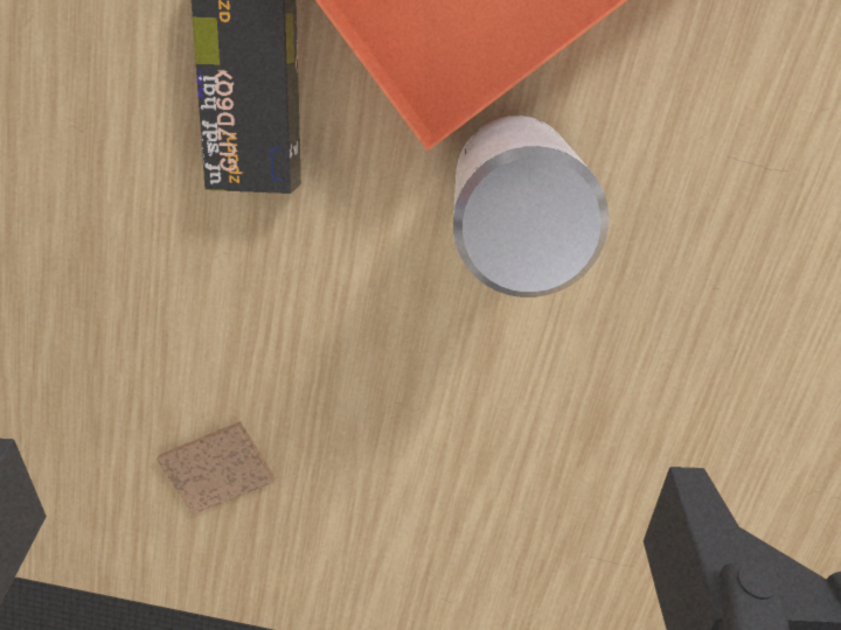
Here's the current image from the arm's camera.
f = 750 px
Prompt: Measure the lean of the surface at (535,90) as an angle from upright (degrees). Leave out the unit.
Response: 90

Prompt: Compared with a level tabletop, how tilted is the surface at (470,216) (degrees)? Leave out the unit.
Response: 1

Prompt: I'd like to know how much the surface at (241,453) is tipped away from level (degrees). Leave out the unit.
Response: 0

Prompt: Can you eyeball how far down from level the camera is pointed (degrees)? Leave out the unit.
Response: 69

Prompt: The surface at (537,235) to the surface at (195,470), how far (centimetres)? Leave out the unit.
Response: 30.8

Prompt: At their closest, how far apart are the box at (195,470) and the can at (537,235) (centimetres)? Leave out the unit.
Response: 20.6

